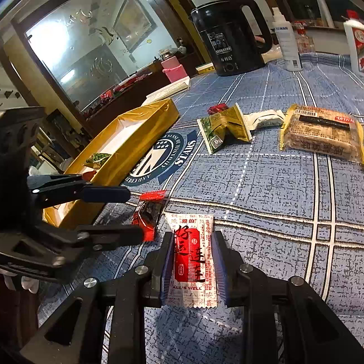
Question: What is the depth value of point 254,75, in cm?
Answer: 33.8 cm

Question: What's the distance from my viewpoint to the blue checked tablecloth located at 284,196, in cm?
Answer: 12.0 cm

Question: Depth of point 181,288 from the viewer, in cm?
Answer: 9.5 cm

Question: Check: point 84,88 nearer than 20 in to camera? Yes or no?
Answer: No

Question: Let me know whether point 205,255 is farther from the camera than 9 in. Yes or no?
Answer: No

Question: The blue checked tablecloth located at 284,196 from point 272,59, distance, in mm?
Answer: 489 mm

